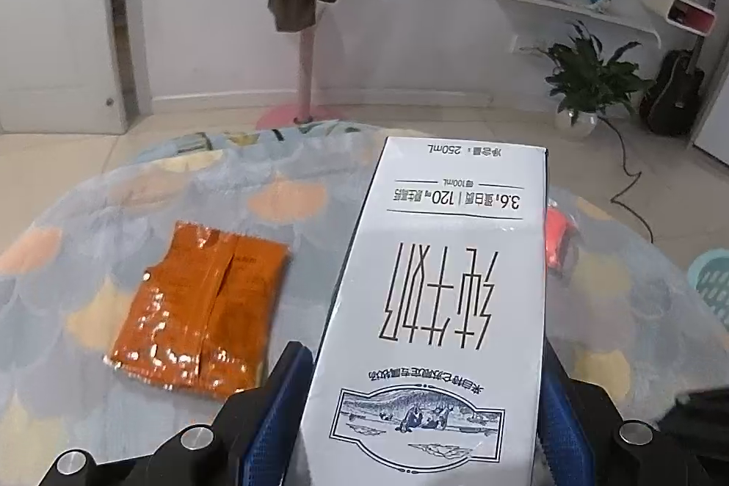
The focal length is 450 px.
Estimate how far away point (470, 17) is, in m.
1.66
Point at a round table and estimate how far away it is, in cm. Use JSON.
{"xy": [52, 411], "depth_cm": 15.6}
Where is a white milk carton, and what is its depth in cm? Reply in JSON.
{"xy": [441, 338], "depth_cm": 10.1}
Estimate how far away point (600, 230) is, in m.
0.35
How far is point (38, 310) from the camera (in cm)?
18.7
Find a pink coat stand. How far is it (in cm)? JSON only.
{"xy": [306, 70], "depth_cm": 144.7}
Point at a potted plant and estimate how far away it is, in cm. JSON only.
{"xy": [588, 81], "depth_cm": 164.0}
